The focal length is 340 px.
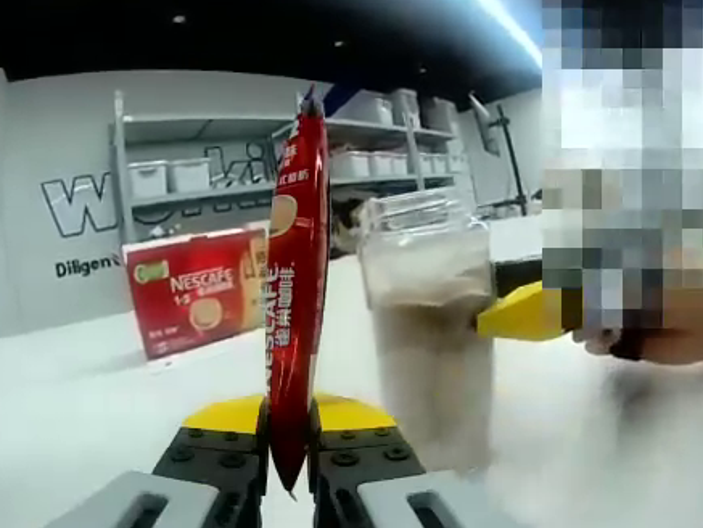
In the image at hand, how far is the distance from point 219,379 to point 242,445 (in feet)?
1.090

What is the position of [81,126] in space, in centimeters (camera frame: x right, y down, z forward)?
(-207.3, -105.7, 184.4)

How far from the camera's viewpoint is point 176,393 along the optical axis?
32.8 centimetres

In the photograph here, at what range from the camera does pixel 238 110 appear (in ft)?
9.308

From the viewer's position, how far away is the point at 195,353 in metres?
0.465

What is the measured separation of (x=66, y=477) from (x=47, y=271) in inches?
99.24

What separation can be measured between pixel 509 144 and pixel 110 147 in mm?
2997

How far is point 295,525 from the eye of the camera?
0.148m

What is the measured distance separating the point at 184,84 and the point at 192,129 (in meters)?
0.688

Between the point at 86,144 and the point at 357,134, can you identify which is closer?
the point at 86,144

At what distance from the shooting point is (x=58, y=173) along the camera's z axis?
5.746ft

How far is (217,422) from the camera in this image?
0.085 metres

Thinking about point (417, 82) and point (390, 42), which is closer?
point (390, 42)

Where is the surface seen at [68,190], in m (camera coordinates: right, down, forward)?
(-2.088, -0.516, 1.823)

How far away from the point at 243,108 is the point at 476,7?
2586 mm

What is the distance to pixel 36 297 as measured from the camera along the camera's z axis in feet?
5.424

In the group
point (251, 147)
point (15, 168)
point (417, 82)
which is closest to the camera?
point (15, 168)

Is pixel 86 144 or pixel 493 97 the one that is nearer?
pixel 86 144

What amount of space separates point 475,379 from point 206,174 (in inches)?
91.87

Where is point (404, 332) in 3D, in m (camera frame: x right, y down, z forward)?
(0.028, 0.036, 0.173)

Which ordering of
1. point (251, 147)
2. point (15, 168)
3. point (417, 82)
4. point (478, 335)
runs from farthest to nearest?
1. point (417, 82)
2. point (251, 147)
3. point (15, 168)
4. point (478, 335)

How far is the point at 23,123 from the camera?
4.810 ft

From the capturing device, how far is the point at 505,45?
329.0 cm
